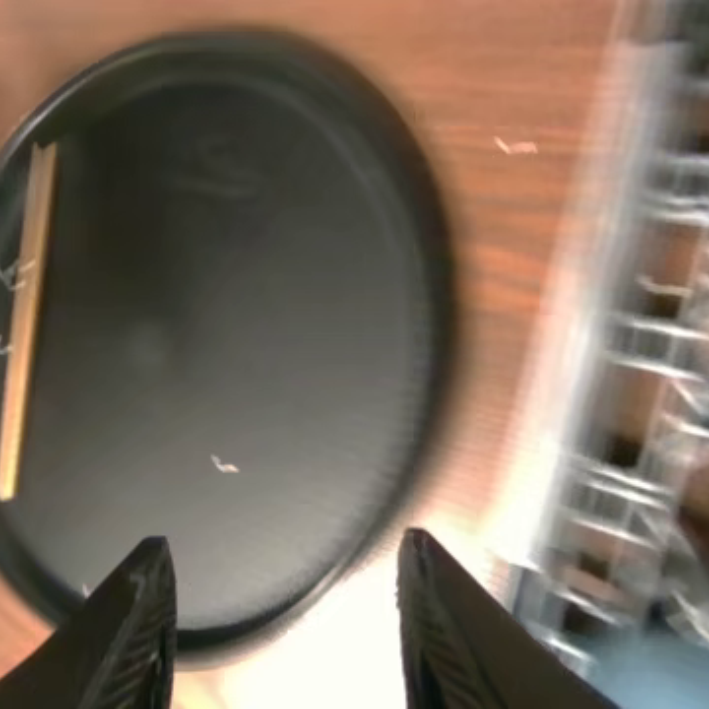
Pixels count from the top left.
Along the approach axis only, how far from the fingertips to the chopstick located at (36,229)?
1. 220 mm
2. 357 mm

2

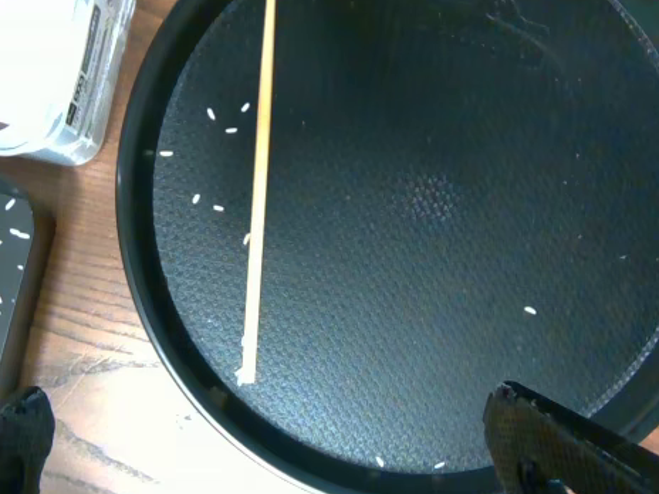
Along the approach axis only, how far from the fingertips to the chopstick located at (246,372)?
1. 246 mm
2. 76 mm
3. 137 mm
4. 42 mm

3

